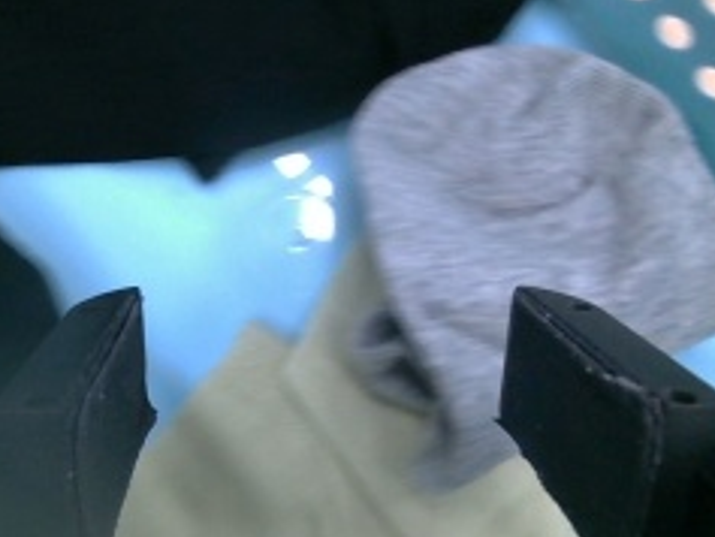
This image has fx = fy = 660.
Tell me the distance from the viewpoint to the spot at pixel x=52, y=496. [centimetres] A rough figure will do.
The distance from the camera to the spot at pixel x=52, y=496 comes out to 6cm.
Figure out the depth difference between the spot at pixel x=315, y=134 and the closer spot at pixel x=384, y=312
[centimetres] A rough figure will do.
Taking the spot at pixel x=384, y=312 as the reference, the spot at pixel x=315, y=134 is farther away by 3cm.
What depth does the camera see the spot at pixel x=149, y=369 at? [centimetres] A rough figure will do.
Looking through the camera, the spot at pixel x=149, y=369 is about 16cm away.
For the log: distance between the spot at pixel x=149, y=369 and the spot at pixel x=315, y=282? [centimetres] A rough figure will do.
Between the spot at pixel x=149, y=369 and the spot at pixel x=315, y=282, the distance is 5cm.
